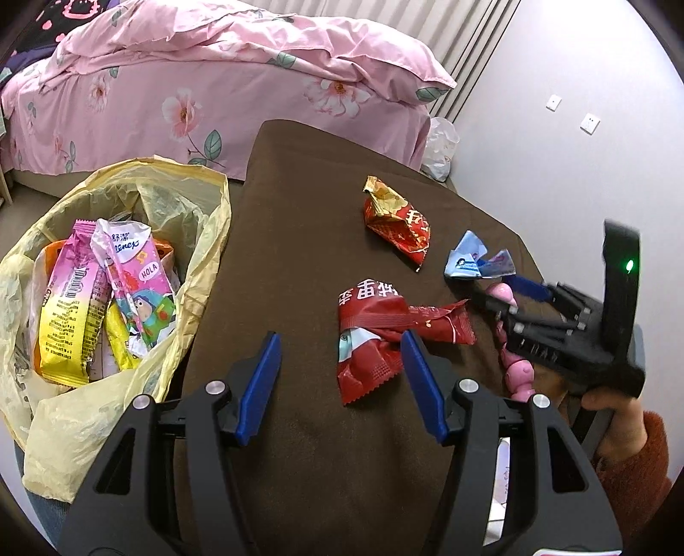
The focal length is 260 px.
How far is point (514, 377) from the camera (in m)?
0.181
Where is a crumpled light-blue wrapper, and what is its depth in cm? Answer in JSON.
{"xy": [474, 261], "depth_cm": 23.4}
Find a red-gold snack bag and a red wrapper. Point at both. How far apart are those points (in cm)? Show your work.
Red-gold snack bag: at (397, 222), depth: about 22.3 cm
Red wrapper: at (375, 342), depth: about 13.5 cm
Difference in the image plane: about 8.7 cm
Depth difference = 22.3 - 13.5 = 8.8 cm
Distance = sqrt(difference in the image plane^2 + depth difference^2) = sqrt(8.7^2 + 8.8^2) = 12.4 cm
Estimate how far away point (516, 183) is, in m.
1.048
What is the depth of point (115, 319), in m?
0.127
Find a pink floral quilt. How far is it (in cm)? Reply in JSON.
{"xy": [213, 85], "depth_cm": 35.5}
